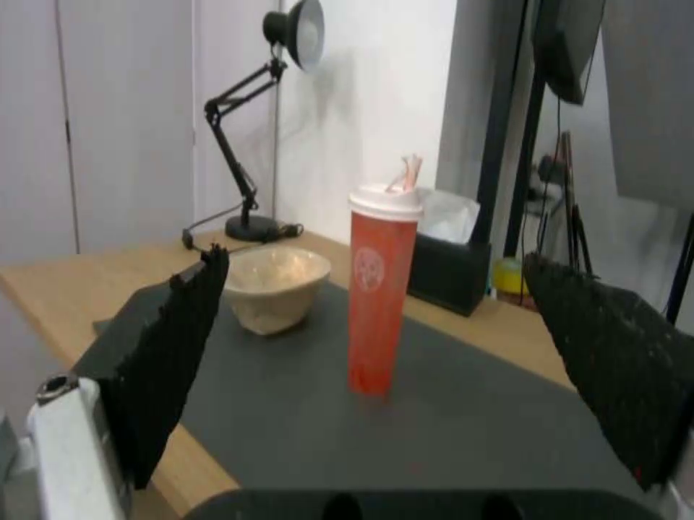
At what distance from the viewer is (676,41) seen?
1.218 meters

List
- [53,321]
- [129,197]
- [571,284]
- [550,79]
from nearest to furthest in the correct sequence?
[571,284] < [53,321] < [550,79] < [129,197]

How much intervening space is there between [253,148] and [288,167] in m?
0.133

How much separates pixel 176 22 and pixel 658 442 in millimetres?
1421

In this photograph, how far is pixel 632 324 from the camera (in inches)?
3.19

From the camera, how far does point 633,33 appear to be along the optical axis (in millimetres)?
1370

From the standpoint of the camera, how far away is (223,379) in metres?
0.429

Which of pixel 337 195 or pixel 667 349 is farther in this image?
pixel 337 195

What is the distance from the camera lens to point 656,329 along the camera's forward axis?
0.080 meters

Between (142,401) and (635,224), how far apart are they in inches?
118.16

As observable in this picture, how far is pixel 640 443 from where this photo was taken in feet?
0.260

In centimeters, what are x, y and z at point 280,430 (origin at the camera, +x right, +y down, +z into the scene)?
(-7.1, 13.7, 36.9)

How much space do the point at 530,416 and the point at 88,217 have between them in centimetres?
118.9

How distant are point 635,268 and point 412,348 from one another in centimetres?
258.8

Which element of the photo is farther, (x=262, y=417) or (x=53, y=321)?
(x=53, y=321)

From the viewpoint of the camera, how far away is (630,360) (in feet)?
0.265

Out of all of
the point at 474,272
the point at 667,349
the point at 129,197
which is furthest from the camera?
the point at 129,197

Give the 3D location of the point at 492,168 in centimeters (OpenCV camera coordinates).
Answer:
(36.5, -16.9, 88.2)

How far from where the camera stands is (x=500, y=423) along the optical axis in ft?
1.359

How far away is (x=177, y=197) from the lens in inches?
50.24

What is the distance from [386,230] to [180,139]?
1.118m

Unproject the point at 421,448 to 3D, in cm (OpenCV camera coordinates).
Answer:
(7.8, 15.2, 37.0)

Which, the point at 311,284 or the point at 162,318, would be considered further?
the point at 311,284
